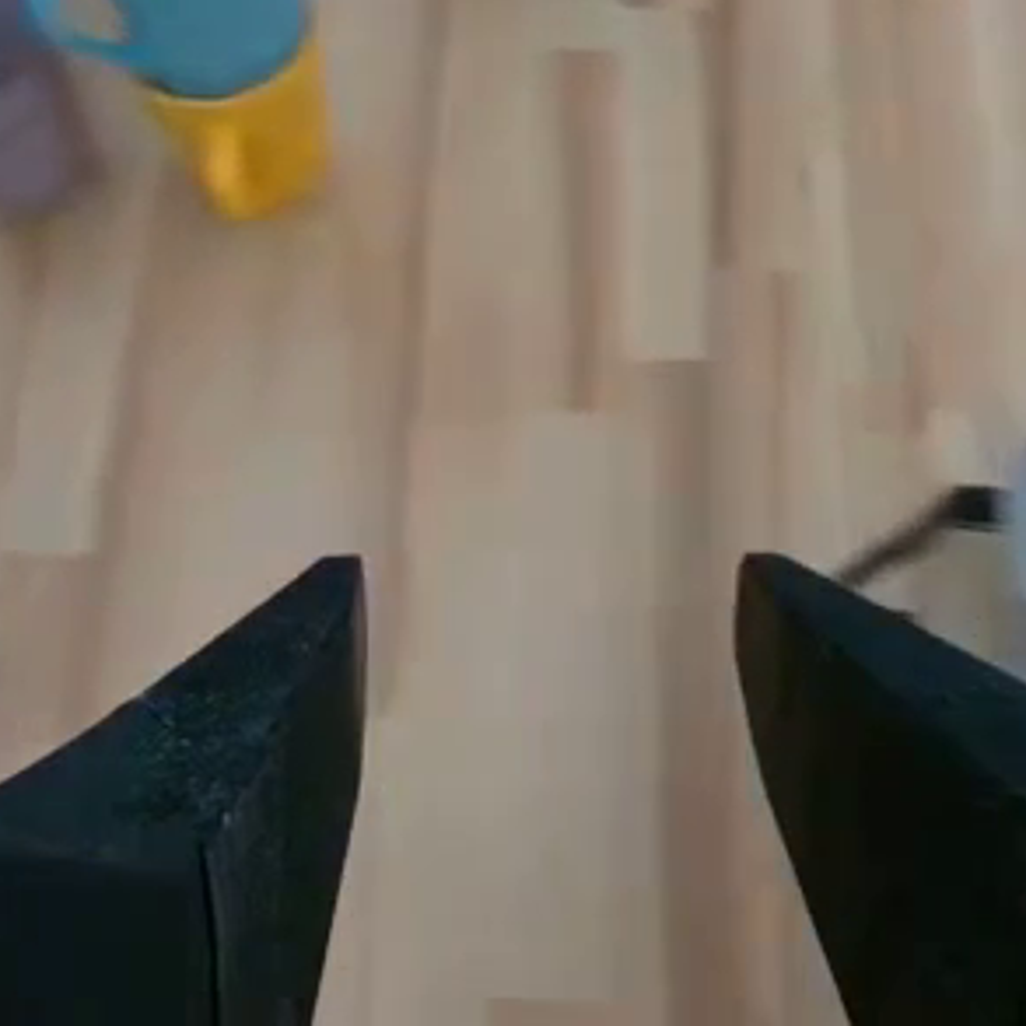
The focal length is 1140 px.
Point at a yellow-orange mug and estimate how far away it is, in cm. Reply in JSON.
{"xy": [250, 131], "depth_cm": 49.5}
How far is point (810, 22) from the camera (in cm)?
59.5
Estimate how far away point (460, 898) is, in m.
0.443
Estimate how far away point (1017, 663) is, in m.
0.293
